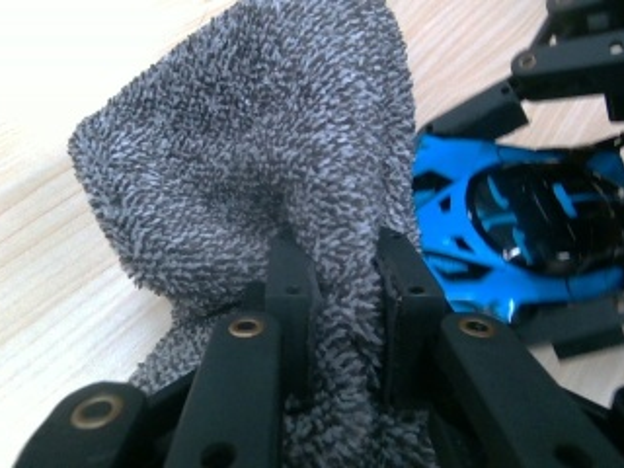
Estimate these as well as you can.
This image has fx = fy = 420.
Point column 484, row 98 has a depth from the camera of 15 cm.
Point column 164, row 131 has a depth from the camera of 10 cm.
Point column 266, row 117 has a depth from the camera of 10 cm.
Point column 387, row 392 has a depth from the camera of 8 cm.
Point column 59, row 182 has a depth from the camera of 20 cm.
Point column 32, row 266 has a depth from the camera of 18 cm.
